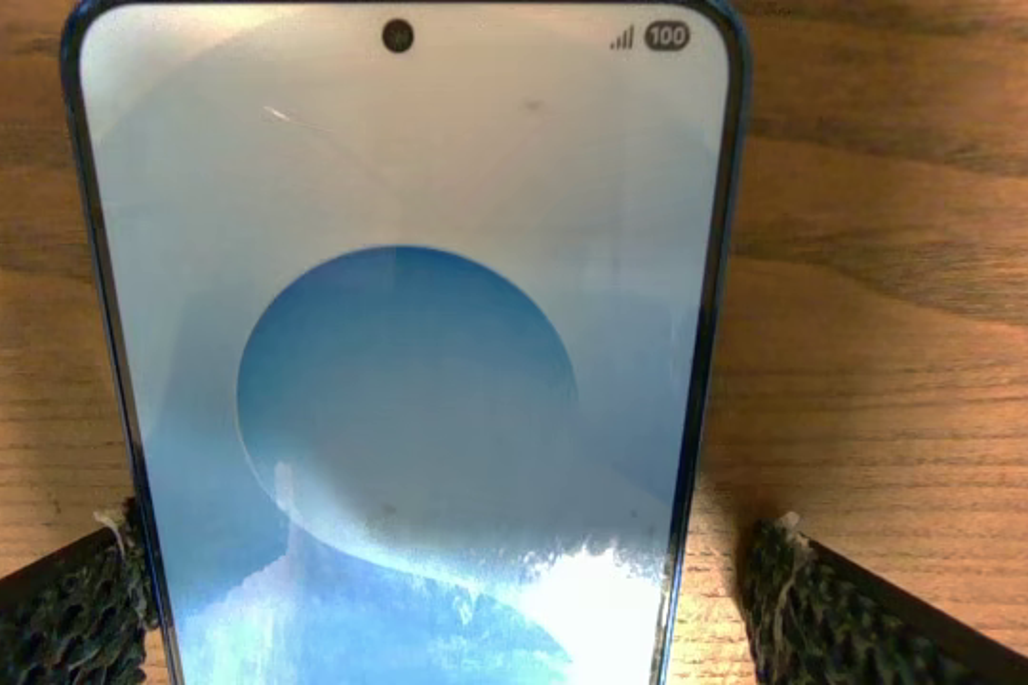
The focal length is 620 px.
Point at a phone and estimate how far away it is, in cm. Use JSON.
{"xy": [408, 183], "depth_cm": 7.5}
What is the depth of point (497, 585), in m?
0.09
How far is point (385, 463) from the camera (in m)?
0.09
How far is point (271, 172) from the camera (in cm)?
7.5
